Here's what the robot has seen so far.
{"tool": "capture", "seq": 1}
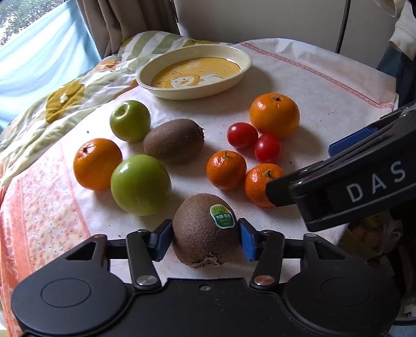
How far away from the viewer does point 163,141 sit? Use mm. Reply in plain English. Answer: The camera's distance to point 163,141 comes out to 196 millimeters.
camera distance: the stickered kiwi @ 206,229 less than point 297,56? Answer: Yes
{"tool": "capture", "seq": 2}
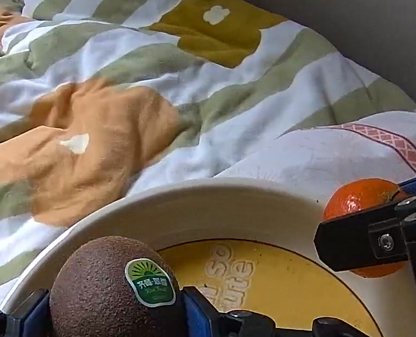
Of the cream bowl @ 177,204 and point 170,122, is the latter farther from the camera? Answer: Yes
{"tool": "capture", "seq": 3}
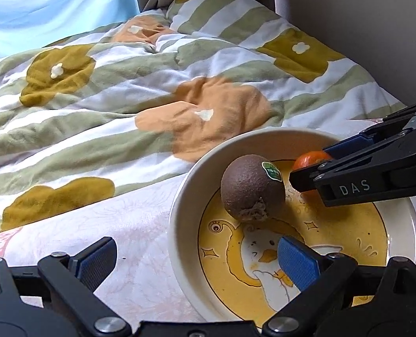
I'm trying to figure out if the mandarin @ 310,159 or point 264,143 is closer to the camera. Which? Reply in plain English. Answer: Checking the mandarin @ 310,159 against point 264,143, the one with less depth is the mandarin @ 310,159.
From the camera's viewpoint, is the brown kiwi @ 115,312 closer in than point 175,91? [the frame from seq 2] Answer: Yes
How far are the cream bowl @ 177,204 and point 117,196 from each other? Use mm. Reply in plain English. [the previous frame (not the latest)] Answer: A string stretched from the cream bowl @ 177,204 to point 117,196 would measure 294 millimeters.
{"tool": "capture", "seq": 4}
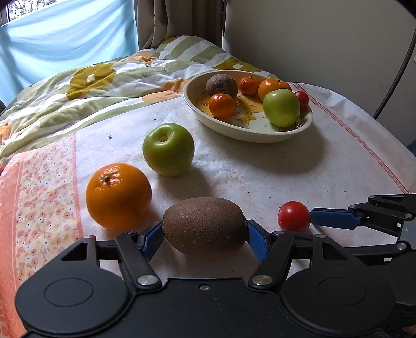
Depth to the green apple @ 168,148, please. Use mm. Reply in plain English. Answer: The camera is separated from the green apple @ 168,148 by 176 millimeters.
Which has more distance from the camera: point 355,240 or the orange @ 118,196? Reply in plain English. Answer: From the camera's viewpoint, the farther of the orange @ 118,196 and point 355,240 is point 355,240.
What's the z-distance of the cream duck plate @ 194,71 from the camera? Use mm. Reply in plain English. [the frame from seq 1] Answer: The camera is separated from the cream duck plate @ 194,71 by 338 millimeters.
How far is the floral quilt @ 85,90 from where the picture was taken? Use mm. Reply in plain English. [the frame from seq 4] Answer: From the lens, the floral quilt @ 85,90 is about 645 millimeters away.
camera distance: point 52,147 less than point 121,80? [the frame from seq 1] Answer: Yes
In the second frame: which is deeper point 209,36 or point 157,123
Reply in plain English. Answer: Between point 209,36 and point 157,123, the more distant from the lens is point 209,36.
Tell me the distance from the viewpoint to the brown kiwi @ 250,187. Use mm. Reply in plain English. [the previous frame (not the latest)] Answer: The estimated depth of the brown kiwi @ 250,187 from the camera is 211 millimeters.
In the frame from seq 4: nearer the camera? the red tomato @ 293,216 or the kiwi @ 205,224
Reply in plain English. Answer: Between the kiwi @ 205,224 and the red tomato @ 293,216, the nearer to the camera turns out to be the kiwi.
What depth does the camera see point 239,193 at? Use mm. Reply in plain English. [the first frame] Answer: Seen from the camera, point 239,193 lies at a depth of 185 millimeters.
